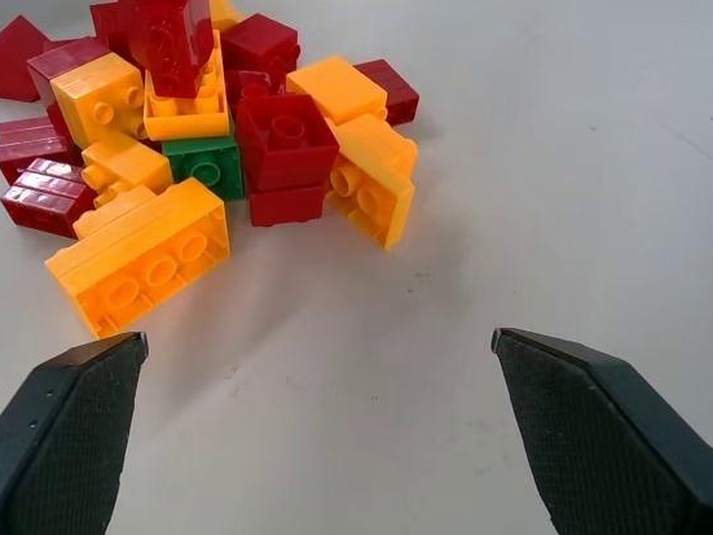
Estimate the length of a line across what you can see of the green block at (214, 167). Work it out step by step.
Real size ≈ 2.7 cm
Edge pixels: (174, 180), (240, 159)
Size in pixels = √((240 − 174)² + (180 − 159)²) = 69 px
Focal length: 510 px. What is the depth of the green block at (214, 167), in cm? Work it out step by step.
Distance = focal length × real size ÷ size in pixels = 510 × 2.7 ÷ 69 = 20.0 cm
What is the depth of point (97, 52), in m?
0.213
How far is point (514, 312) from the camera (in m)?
0.193
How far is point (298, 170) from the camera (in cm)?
18.9
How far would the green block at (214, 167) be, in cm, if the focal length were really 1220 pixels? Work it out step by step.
Distance = focal length × real size ÷ size in pixels = 1220 × 2.7 ÷ 69 = 47.7 cm
